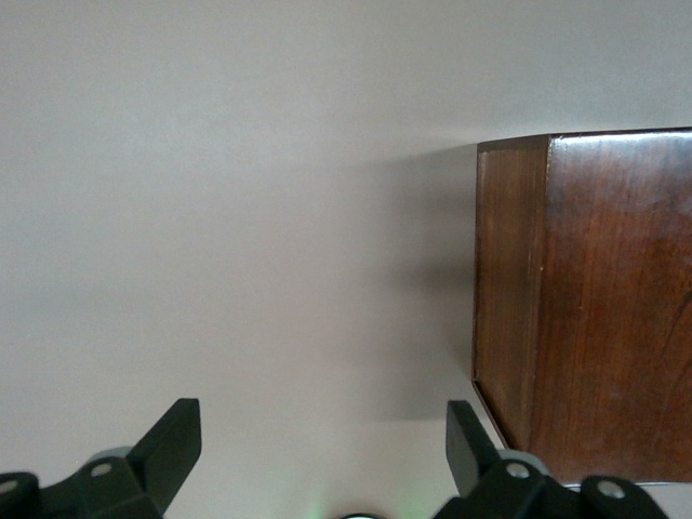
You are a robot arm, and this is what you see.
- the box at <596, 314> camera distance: 37.6 centimetres
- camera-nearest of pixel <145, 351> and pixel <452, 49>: pixel <452, 49>
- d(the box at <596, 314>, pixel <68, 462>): 79.0 centimetres
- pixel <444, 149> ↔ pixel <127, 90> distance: 41.9 centimetres
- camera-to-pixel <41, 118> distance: 54.7 centimetres
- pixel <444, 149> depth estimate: 54.7 centimetres
